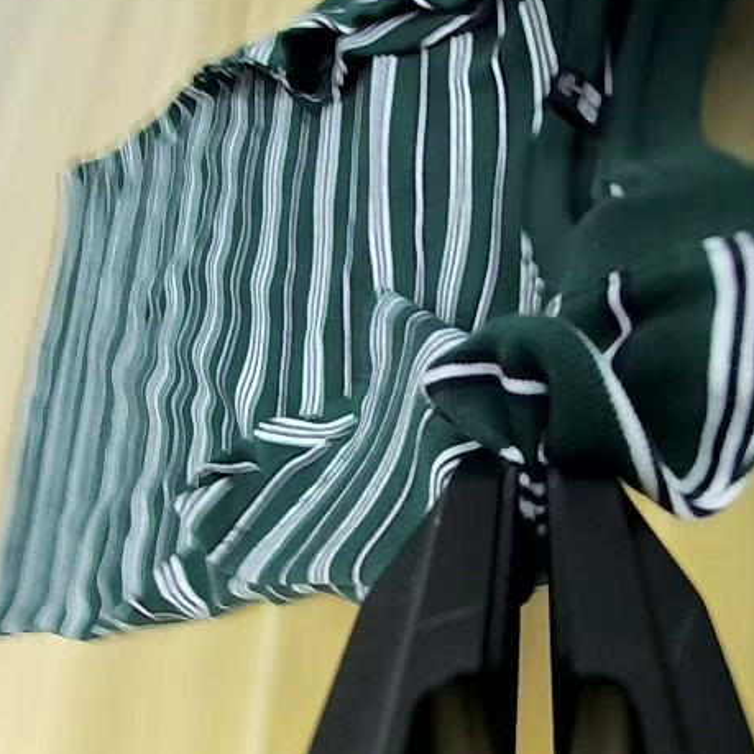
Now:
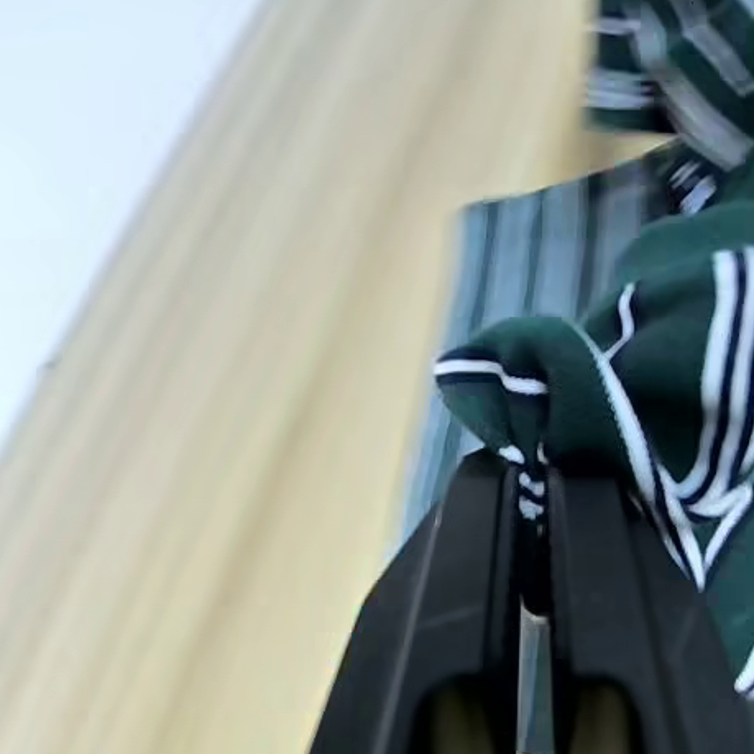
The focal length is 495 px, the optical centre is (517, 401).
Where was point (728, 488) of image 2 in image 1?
on the gripper
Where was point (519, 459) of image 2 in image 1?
on the gripper
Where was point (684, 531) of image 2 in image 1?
on the gripper
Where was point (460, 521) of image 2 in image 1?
on the gripper
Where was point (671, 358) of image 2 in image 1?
on the gripper
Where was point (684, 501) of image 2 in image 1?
on the gripper
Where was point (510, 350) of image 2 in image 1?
on the gripper
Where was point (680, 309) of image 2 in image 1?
on the gripper
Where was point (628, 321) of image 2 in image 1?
on the gripper
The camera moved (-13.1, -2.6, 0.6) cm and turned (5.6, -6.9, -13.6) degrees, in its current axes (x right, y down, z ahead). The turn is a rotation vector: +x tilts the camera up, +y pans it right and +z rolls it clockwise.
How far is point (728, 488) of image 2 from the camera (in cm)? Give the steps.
Same point in image 1: it moves with the camera, so can't triangulate
Depth by eye ≈ 8.4 cm
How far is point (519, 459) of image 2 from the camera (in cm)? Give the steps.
Same point in image 1: it moves with the camera, so can't triangulate
Depth by eye ≈ 8.1 cm
